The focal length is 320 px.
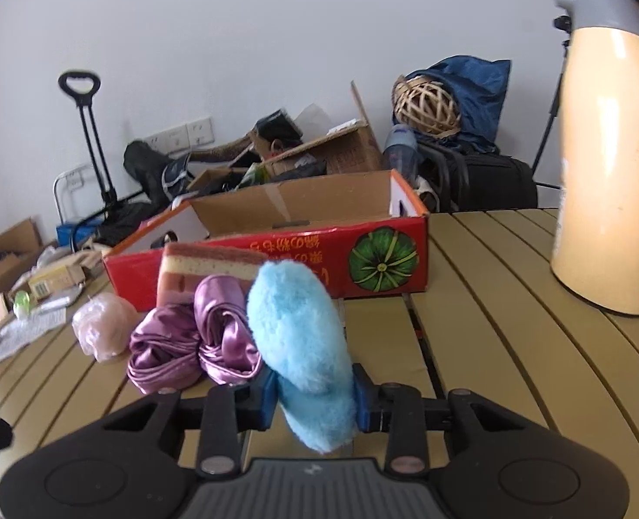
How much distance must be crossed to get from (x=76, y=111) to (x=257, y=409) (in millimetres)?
1411

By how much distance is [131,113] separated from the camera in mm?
945

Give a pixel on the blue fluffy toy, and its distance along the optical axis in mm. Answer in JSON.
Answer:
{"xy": [300, 342], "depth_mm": 106}

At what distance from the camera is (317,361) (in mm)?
105

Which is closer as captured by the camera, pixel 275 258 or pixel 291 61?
pixel 275 258

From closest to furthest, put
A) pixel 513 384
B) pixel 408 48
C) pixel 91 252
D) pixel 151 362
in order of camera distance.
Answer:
1. pixel 513 384
2. pixel 151 362
3. pixel 91 252
4. pixel 408 48

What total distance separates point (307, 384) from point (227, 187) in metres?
0.598

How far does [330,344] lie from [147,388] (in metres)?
0.164

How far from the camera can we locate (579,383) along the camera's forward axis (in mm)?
150

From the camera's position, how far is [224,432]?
0.211 feet

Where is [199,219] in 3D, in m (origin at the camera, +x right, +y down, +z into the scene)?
(-0.202, -0.071, 0.519)

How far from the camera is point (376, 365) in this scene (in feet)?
0.693

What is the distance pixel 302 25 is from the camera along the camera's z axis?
33.17 inches

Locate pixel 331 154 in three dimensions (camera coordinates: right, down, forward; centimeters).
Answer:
(2.4, -21.4, 63.3)

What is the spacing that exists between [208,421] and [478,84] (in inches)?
39.06

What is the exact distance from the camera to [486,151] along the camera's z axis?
0.757m

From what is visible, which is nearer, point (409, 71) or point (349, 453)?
point (349, 453)

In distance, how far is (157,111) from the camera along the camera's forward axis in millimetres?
952
